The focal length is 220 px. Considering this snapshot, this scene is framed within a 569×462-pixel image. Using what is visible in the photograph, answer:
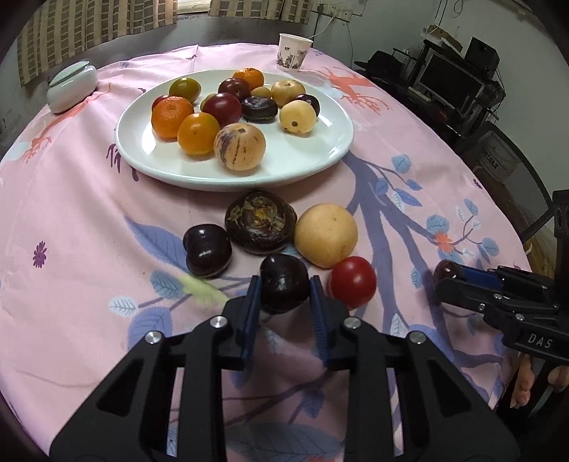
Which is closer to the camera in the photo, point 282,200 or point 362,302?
point 362,302

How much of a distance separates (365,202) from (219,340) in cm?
17.0

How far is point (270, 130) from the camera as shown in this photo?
0.733ft

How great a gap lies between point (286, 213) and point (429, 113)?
1035 mm

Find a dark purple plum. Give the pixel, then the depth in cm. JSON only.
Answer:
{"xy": [285, 283], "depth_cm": 11.1}

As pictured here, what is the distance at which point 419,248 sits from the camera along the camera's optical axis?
0.570 feet

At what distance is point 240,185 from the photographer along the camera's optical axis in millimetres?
137

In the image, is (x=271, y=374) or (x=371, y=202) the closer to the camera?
(x=271, y=374)

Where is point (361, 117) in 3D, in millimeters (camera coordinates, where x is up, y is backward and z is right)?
(165, -291, 118)

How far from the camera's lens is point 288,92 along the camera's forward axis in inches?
9.46

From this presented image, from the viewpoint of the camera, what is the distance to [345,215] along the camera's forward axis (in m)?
0.142

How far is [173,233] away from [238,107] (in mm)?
139

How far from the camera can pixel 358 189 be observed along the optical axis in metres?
0.198

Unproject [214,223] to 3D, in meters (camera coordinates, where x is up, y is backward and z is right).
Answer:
(0.002, -0.151, -0.050)

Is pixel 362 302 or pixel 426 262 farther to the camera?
pixel 426 262

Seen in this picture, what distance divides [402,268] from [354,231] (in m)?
0.065

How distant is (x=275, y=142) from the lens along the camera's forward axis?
0.694ft

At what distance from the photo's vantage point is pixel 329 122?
0.781ft
